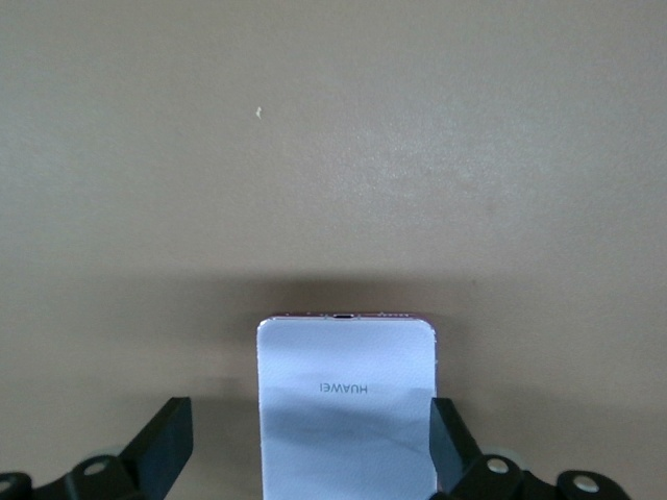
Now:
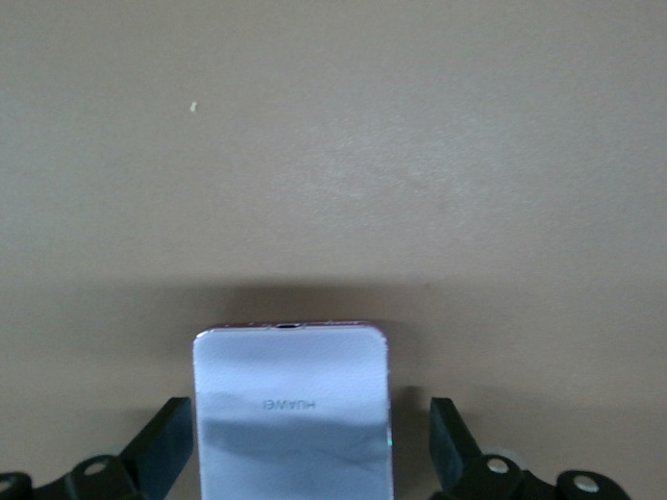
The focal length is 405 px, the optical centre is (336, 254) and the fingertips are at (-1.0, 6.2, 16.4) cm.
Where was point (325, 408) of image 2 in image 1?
[377, 393]
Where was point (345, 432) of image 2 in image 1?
[395, 416]
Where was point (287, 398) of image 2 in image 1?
[342, 382]
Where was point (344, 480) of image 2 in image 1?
[393, 460]
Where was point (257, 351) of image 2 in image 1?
[315, 338]
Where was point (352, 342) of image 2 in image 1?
[404, 333]
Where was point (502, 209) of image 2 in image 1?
[550, 211]
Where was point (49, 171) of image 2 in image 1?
[129, 170]
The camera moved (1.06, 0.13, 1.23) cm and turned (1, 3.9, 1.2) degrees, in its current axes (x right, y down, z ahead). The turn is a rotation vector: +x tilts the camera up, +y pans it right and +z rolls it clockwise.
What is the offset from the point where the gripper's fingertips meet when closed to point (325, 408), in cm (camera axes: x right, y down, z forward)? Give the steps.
Match in image 1: (377, 393)
Lens distortion: small
With the camera's turn undone = (377, 393) rotated by (-1, -3.9, -1.2) degrees = (352, 400)
Disparity in x = 352 - 325 = 27 px
Pixels from centre = 352 - 336 = 16 px
Depth = (focal length * move right - pixels from centre * move ahead) / disparity = (405 * 1.06 - 16 * 1.23) / 27 = (429.3 - 19.68) / 27 = 409.62 / 27 = 15.2 cm
Right of the camera = (x - centre x) * depth / focal length = (325 - 336) * 15.2 / 405 = -0.4 cm
Down from the camera = (y - centre y) * depth / focal length = (408 - 254) * 15.2 / 405 = 5.8 cm
From the fingertips = (right, down, depth) - fingertips = (-0.4, 5.8, 15.2) - (-1.0, 6.2, 16.4) = (0.6, -0.4, -1.2) cm
Between the fingers? yes
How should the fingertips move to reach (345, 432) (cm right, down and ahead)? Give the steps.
Match in image 1: (395, 416)
Lens distortion: small
With the camera's turn undone = (395, 416) rotated by (-1, -3.9, -1.2) degrees = (371, 422)
Disparity in x = 371 - 345 = 26 px
Pixels from centre = 371 - 336 = 35 px
Depth = (focal length * move right - pixels from centre * move ahead) / disparity = (405 * 1.06 - 35 * 1.23) / 26 = (429.3 - 43.05) / 26 = 386.25 / 26 = 14.9 cm
Right of the camera = (x - centre x) * depth / focal length = (345 - 336) * 14.9 / 405 = 0.3 cm
Down from the camera = (y - centre y) * depth / focal length = (432 - 254) * 14.9 / 405 = 6.5 cm
From the fingertips = (right, down, depth) - fingertips = (0.3, 6.5, 14.9) - (-1.0, 6.2, 16.4) = (1.3, 0.3, -1.5) cm
Between the fingers? yes
